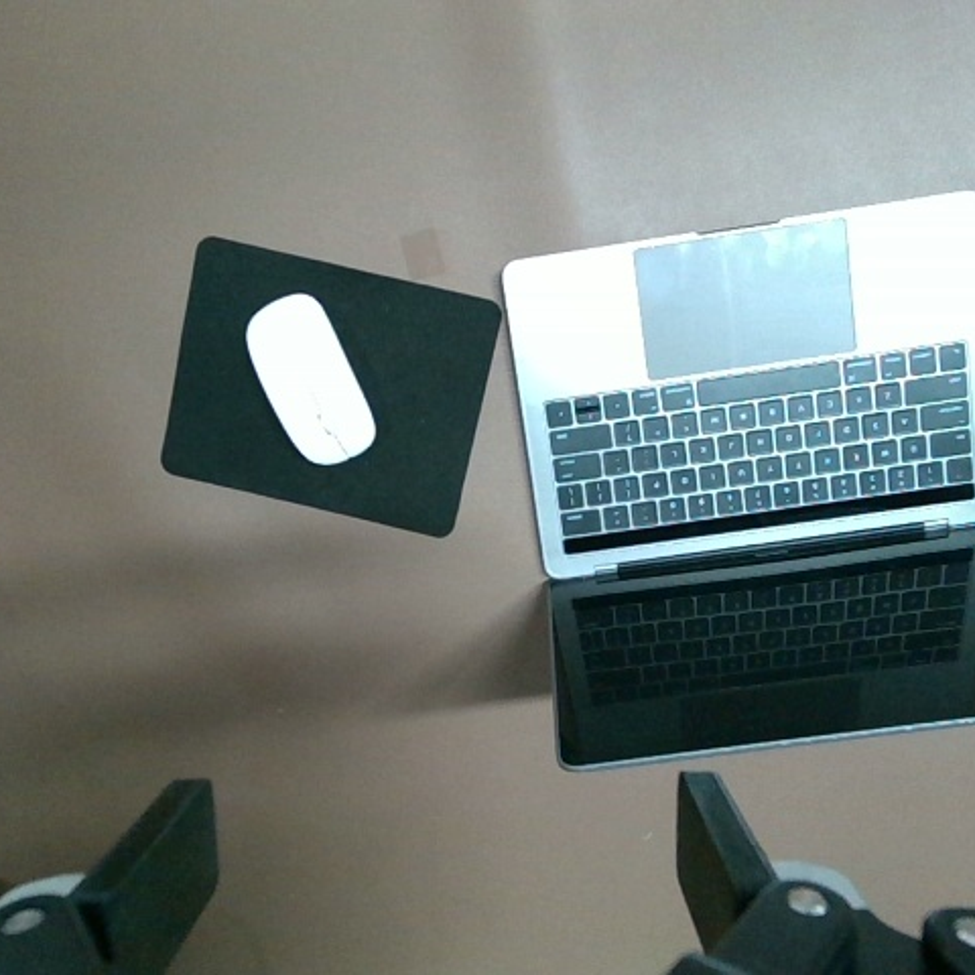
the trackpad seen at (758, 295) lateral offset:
Right: 174 millimeters.
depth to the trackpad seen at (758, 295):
498 millimeters.
